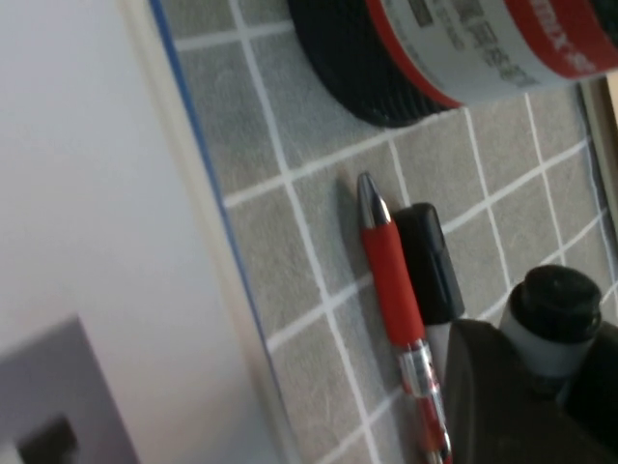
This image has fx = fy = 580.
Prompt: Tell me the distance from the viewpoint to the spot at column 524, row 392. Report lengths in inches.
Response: Approx. 3.7 inches.

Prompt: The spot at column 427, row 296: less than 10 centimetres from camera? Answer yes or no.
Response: No.

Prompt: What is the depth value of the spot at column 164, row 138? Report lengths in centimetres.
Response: Approx. 8.6 centimetres.

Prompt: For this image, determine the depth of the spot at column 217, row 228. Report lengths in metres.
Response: Approx. 0.092 metres.

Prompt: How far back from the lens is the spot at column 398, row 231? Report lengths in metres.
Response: Approx. 0.180 metres.

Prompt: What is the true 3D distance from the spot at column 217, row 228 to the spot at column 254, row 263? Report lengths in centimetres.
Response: Approx. 6.3 centimetres.

